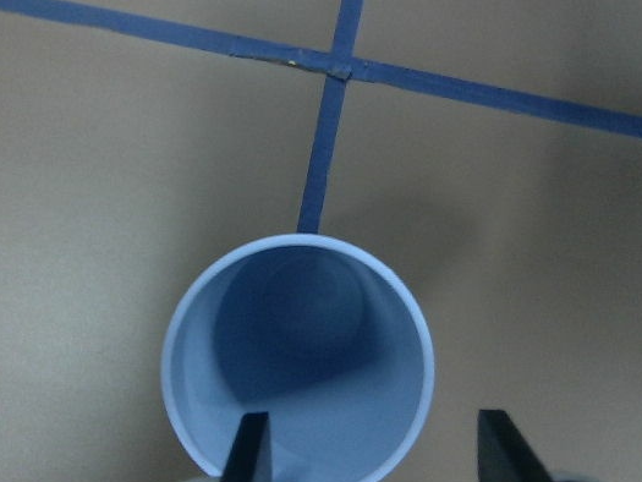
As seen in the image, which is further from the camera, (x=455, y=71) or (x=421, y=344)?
(x=455, y=71)

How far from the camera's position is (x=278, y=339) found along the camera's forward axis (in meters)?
0.264

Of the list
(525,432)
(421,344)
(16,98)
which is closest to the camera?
(421,344)

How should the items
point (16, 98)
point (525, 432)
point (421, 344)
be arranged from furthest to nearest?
1. point (525, 432)
2. point (16, 98)
3. point (421, 344)

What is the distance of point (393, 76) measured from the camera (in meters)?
0.263

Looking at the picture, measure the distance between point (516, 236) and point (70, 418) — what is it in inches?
8.93

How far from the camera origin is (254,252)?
15.9 centimetres

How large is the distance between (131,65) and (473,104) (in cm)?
15.8

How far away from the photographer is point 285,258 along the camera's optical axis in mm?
263

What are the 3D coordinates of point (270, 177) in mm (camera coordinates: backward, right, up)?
(-263, -23, 29)

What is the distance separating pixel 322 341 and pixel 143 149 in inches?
4.76

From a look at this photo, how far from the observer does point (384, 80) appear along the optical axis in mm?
263

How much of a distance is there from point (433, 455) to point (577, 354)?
86 millimetres

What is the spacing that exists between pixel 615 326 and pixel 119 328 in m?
0.238

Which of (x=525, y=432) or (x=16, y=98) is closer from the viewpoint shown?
(x=16, y=98)

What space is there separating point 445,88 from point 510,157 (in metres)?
0.045

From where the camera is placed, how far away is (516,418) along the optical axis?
0.904 ft

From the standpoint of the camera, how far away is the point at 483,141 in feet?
0.874

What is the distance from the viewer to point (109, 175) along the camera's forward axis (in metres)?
0.260

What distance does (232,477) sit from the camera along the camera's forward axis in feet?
0.397

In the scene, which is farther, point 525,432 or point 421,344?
point 525,432

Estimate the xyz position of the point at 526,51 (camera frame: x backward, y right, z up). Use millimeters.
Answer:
(-265, 96, 89)

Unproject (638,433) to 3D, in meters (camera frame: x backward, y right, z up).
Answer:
(-0.279, 0.158, -0.096)
